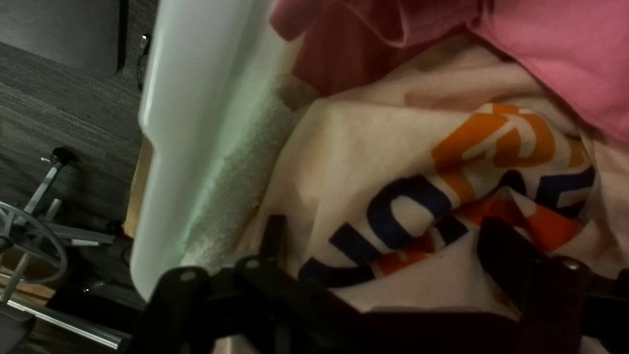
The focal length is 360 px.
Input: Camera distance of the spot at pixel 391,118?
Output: 13.7 cm
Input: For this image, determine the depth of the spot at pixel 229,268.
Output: 12.0 cm
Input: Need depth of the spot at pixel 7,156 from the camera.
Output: 152.0 cm
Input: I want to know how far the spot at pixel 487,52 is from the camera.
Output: 14.0 cm
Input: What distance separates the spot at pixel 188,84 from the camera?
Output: 9.1 cm
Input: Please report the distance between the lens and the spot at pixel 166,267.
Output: 13.8 cm
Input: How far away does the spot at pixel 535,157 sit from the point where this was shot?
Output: 13.6 cm
